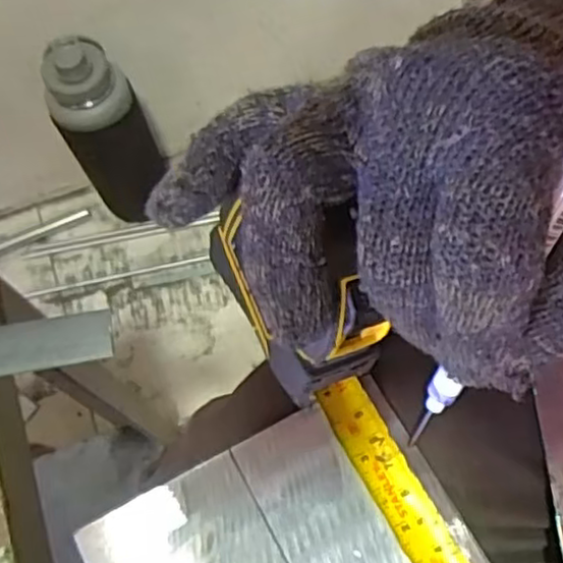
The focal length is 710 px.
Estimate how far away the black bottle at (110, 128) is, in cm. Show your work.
Edges: (42, 55), (147, 220)
Physical size ≈ 24.2 cm
Size in the image = √((147 - 42)² + (220 - 55)²) = 196 px
Depth = focal length × physical size / size in the image = 710 × 24.2 / 196 = 87.7 cm
